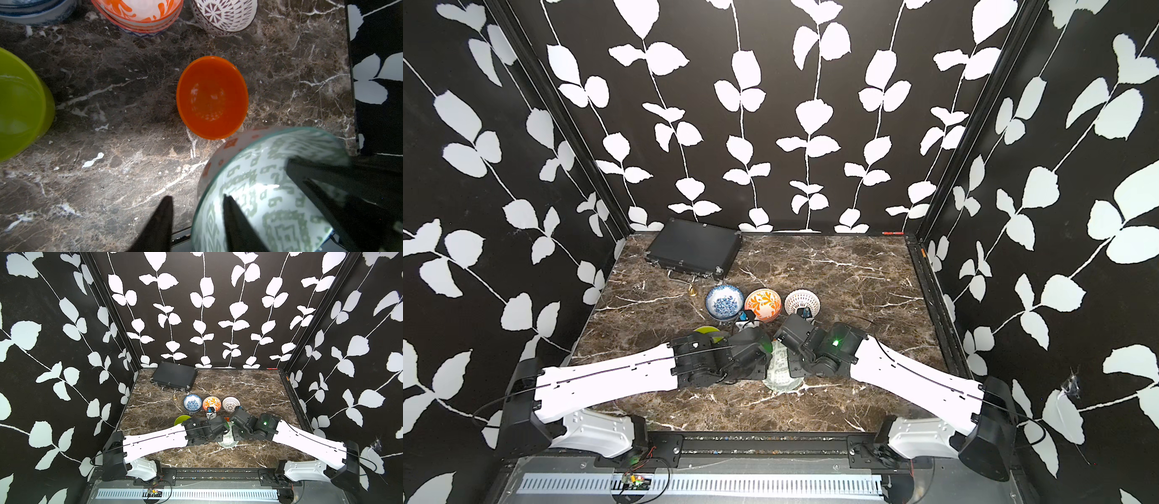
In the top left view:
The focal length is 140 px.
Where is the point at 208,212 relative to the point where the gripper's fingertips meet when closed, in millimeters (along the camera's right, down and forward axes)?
(9, 20, 22)

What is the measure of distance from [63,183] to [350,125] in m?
0.651

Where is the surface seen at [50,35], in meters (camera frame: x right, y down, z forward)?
(-0.197, -0.108, 0.188)

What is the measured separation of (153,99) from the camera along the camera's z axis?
0.755ft

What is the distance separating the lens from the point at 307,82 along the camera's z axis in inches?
13.58

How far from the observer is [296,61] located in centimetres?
33.4

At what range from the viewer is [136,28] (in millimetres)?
165

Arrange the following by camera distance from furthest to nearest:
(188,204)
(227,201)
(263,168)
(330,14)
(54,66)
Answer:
1. (330,14)
2. (188,204)
3. (54,66)
4. (263,168)
5. (227,201)

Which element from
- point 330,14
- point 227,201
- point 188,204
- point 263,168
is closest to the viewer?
point 227,201

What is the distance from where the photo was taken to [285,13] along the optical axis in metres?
0.323

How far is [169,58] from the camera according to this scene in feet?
0.782

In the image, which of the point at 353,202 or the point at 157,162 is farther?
the point at 157,162

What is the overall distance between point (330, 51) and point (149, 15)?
1.492 feet

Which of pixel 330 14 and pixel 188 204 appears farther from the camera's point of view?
pixel 330 14

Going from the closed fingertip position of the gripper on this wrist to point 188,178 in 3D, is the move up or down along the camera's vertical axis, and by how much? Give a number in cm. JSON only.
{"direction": "down", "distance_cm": 4.2}

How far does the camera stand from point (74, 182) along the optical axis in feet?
0.642

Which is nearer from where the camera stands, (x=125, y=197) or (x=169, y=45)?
(x=125, y=197)

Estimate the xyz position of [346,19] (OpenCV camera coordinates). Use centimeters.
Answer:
(42.0, -27.2, 39.8)

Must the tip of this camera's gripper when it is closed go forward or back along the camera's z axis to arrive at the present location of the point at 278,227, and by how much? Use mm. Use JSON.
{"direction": "forward", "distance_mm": 35}

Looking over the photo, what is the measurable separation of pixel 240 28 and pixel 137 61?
0.168m

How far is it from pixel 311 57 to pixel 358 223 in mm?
376

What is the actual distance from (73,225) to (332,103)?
588mm

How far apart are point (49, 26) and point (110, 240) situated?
29.2 cm

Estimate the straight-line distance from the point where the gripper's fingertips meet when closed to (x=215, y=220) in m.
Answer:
0.041

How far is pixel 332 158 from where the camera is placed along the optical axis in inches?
4.01

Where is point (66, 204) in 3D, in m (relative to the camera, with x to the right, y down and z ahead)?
(-0.179, 0.106, 0.193)

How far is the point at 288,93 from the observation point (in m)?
0.325
